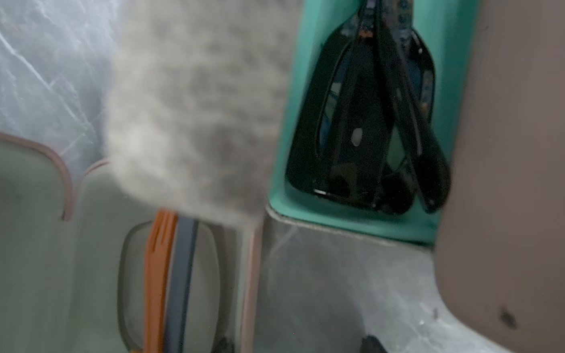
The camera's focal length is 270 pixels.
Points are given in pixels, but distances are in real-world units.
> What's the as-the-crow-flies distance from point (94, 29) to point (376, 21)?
Approx. 5 inches
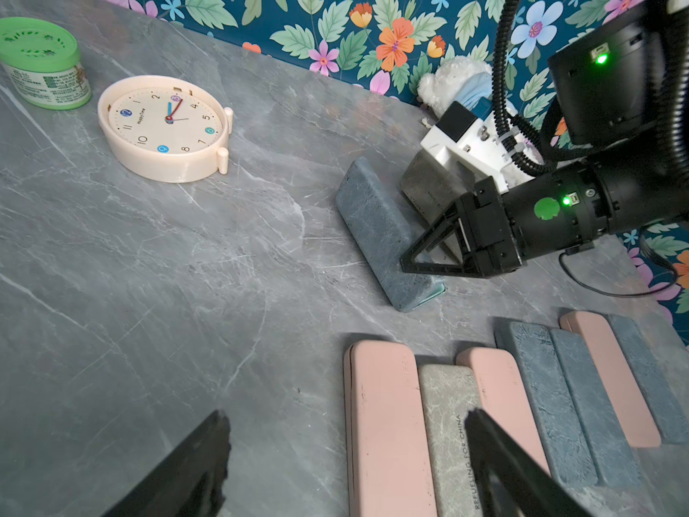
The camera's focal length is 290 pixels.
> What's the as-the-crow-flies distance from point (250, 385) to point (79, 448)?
Approx. 5 inches
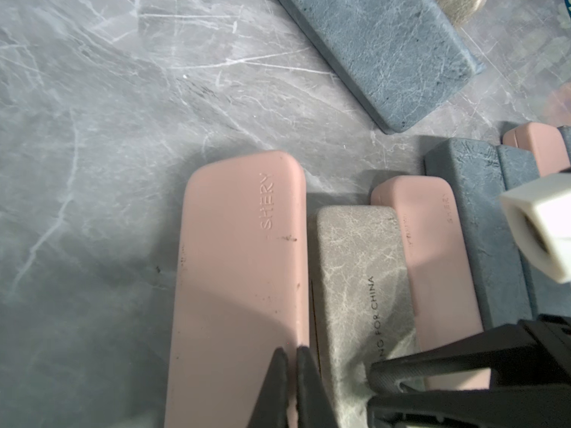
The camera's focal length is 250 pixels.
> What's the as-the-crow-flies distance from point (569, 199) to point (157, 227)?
Approx. 7 inches
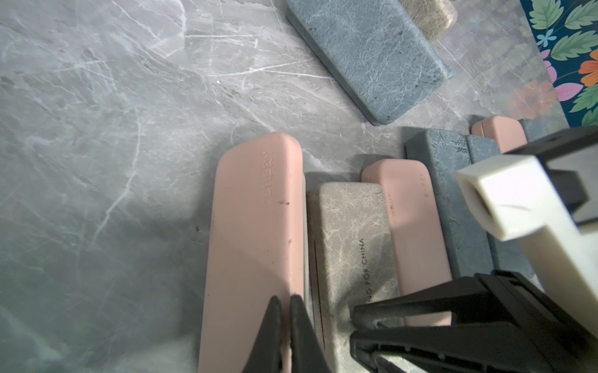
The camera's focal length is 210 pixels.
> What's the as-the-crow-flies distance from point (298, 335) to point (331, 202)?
Approx. 4 inches
